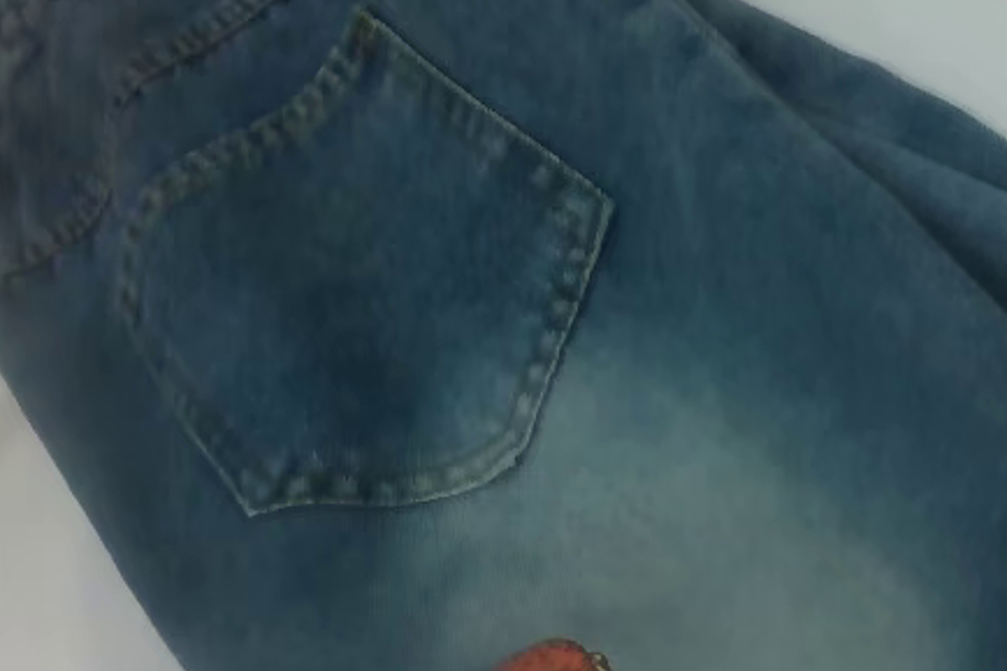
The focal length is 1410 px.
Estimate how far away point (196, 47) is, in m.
0.365
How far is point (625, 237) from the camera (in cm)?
30.3
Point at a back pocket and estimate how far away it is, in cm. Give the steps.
Position in the image: (356, 277)
Endpoints: (193, 438), (544, 149)
Size in the image = √((544 − 193)² + (438 − 149)²) = 455 px
Real size ≈ 10.2 cm
Distance = focal length × real size / size in the image = 1410 × 10.2 / 455 = 31.6 cm
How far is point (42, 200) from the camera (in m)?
0.369
